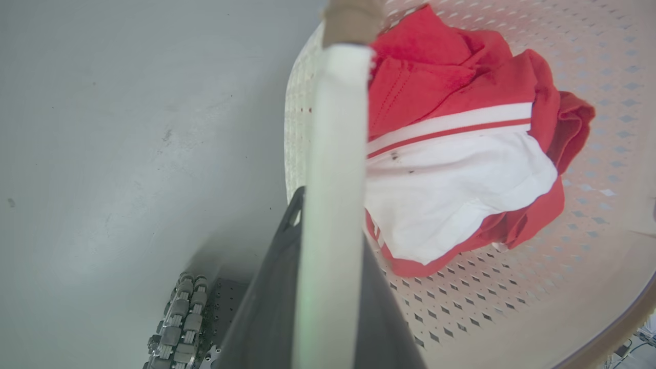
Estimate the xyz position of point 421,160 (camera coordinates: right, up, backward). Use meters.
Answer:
(0.068, 0.012, -0.180)

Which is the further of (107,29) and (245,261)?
(245,261)

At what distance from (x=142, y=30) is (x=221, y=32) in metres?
0.095

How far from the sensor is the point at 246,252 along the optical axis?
0.417 meters

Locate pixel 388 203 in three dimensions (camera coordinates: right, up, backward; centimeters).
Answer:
(4.7, -2.1, -19.5)

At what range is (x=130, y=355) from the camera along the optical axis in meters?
0.404

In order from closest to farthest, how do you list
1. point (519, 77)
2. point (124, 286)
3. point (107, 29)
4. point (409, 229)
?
point (519, 77) < point (409, 229) < point (107, 29) < point (124, 286)

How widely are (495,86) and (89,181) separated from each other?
463mm

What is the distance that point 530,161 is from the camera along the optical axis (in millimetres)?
168

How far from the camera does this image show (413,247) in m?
0.204

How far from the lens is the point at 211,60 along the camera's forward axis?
0.334 m

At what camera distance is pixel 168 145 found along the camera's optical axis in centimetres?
34.3

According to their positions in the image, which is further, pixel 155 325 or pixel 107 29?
pixel 155 325

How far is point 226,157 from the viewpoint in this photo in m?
0.369

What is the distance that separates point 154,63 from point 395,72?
320 millimetres

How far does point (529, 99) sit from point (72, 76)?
476mm

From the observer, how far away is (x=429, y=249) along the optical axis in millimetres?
204

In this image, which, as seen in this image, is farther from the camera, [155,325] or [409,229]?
[155,325]

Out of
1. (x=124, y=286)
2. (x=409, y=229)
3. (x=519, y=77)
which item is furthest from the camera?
(x=124, y=286)

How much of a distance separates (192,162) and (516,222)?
0.384 metres

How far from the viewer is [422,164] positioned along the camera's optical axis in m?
0.181

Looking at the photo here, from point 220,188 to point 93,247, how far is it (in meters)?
0.197

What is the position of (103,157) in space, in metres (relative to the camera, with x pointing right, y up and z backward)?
(-0.297, 0.025, -0.324)
